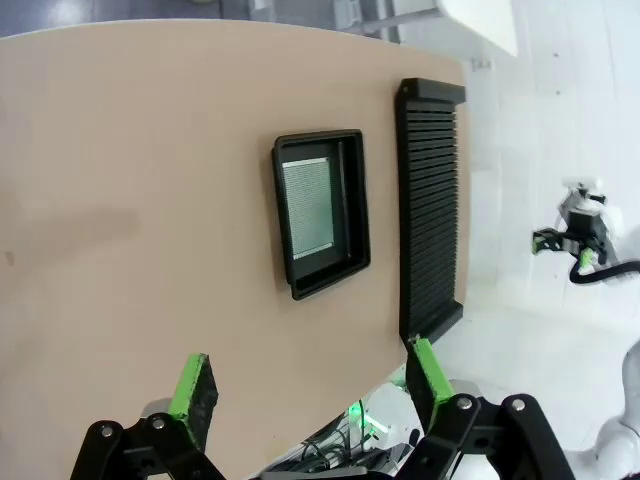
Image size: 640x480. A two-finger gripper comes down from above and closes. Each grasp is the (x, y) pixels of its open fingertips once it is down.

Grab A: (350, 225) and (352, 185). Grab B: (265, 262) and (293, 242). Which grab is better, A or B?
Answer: B

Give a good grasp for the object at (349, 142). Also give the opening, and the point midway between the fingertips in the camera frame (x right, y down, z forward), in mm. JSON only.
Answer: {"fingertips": [[298, 305], [310, 258]], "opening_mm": 62, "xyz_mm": [-19, 46, 450]}

